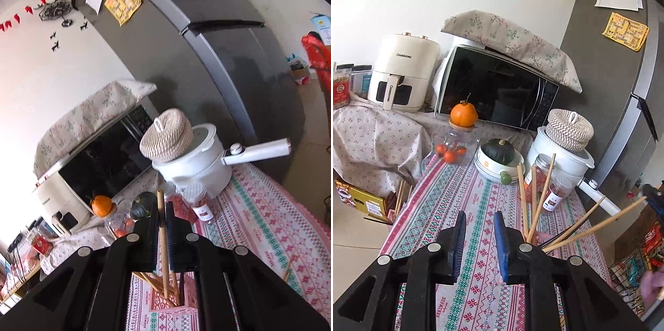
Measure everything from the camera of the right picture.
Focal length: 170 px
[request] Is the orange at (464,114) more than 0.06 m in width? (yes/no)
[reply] Yes.
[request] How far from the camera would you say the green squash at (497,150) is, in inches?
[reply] Estimated at 19.6 in.
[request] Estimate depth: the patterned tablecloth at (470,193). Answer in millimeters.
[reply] I'd estimate 452 mm.
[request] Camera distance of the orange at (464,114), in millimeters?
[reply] The orange at (464,114) sits about 450 mm away.
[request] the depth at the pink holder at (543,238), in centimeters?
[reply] The camera is 27.5 cm from the pink holder at (543,238).
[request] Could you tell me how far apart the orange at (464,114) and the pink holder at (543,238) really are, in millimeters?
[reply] The distance is about 376 mm.
